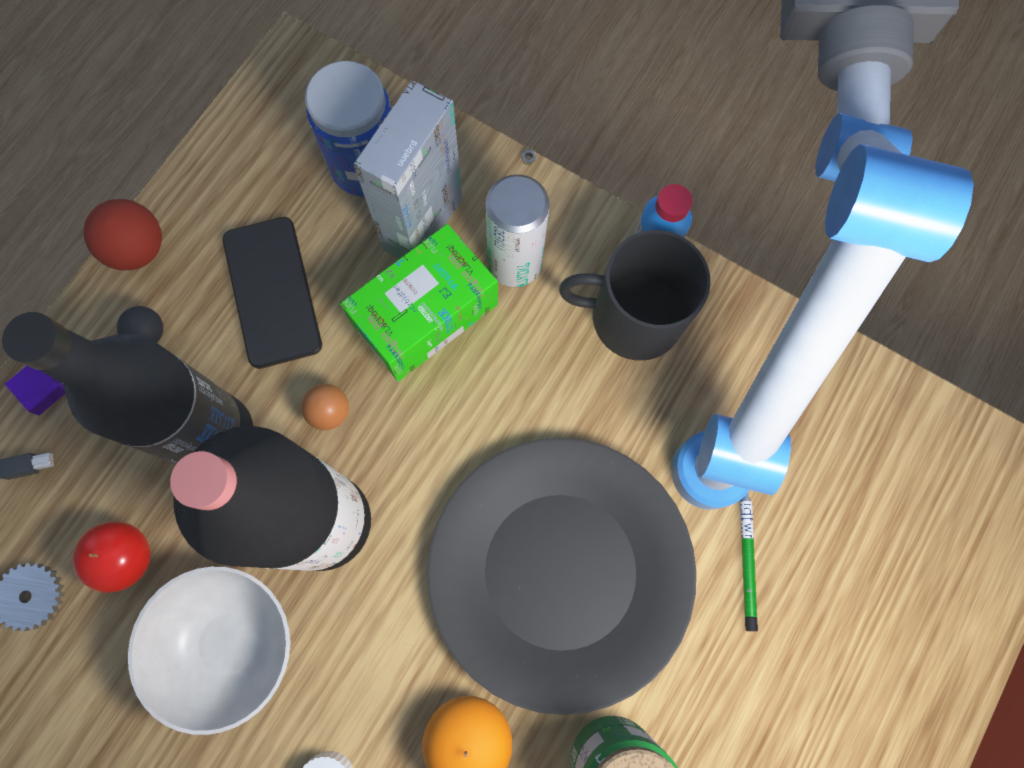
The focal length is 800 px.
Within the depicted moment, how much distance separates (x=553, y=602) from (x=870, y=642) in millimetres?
283

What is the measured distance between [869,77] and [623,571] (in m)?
0.464

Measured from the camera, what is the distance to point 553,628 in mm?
707

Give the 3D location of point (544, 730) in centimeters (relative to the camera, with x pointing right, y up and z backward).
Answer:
(2.8, -29.8, -69.1)

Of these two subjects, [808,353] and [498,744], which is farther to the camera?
[498,744]

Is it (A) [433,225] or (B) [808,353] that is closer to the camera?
(B) [808,353]

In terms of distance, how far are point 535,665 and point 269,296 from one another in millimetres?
421

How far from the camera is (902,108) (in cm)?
157.2

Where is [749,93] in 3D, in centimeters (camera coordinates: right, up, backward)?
(46.5, 56.9, -157.4)

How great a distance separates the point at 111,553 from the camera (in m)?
0.668

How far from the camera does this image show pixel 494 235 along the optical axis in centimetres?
68.5

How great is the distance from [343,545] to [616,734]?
0.256 meters

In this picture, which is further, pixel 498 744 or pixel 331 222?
pixel 331 222

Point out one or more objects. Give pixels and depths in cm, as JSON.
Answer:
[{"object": "bowl", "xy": [208, 650], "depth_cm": 69.9}, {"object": "ball", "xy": [324, 406], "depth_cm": 71.3}]

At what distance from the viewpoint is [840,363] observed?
2.539ft

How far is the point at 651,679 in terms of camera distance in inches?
26.86

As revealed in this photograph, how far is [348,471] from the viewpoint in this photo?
2.433 ft

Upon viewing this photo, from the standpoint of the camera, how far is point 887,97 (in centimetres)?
65.7
